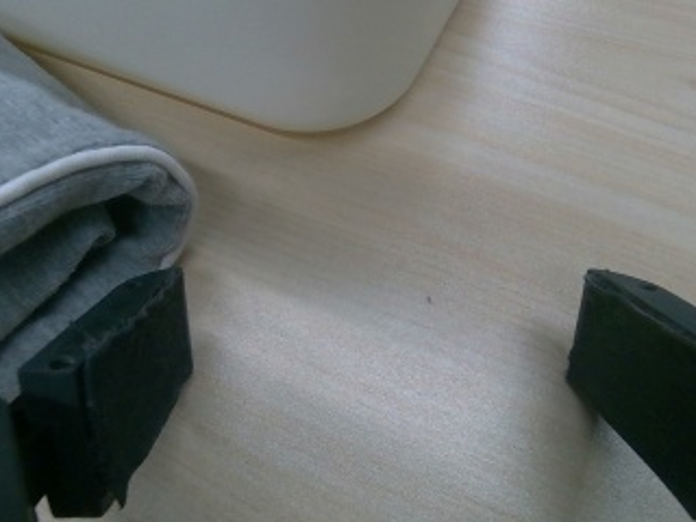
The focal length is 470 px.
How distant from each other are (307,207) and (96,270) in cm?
5.1

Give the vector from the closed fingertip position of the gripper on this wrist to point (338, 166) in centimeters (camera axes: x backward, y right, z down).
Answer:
(-1.4, -0.9, -3.4)

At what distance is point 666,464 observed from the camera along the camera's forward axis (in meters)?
0.070

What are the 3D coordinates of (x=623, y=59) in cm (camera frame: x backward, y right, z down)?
(-15.0, 8.7, -6.3)

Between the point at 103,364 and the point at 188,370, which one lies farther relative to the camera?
the point at 188,370

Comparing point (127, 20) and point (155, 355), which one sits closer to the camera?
point (155, 355)

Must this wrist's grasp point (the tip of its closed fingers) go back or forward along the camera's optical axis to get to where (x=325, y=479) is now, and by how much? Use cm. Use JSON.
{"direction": "back", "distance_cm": 2.2}

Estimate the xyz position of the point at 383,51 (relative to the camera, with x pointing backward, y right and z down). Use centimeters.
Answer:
(-10.9, 0.8, -4.9)

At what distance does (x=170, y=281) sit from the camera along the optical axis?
3.17 inches

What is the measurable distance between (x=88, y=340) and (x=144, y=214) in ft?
0.119

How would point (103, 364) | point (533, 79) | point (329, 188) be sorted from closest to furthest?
1. point (103, 364)
2. point (329, 188)
3. point (533, 79)

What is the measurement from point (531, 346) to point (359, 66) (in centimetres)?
7.4

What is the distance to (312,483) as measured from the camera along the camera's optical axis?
90 mm

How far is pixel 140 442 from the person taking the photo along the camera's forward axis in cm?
7.0

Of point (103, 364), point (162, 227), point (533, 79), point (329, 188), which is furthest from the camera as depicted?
point (533, 79)

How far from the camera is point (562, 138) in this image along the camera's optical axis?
13.4 centimetres

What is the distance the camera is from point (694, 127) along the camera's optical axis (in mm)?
137

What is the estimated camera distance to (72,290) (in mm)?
90

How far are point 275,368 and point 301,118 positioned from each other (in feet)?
0.209

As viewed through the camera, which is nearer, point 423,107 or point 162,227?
point 162,227

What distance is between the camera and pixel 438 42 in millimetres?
152

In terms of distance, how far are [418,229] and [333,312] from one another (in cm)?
3.0

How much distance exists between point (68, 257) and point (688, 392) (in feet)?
0.332

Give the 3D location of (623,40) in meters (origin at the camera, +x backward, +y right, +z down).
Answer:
(-0.155, 0.089, -0.072)

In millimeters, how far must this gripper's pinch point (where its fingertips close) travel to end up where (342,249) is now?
14

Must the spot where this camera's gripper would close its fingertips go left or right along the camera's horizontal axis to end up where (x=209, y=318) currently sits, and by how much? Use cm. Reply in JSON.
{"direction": "left", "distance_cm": 3.7}

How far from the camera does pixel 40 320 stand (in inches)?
3.41
